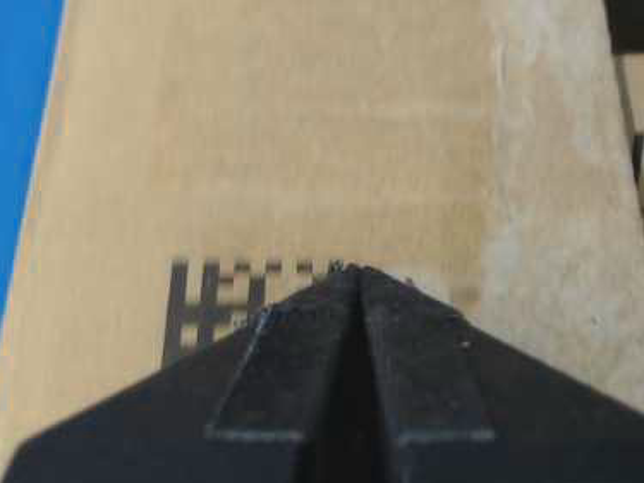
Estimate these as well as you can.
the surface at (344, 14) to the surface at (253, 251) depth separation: 1.2 inches
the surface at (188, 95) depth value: 7.4 inches
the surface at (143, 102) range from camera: 7.3 inches
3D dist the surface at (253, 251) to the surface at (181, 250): 0.4 inches
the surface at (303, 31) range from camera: 7.7 inches
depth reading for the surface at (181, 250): 6.7 inches
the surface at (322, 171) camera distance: 7.0 inches
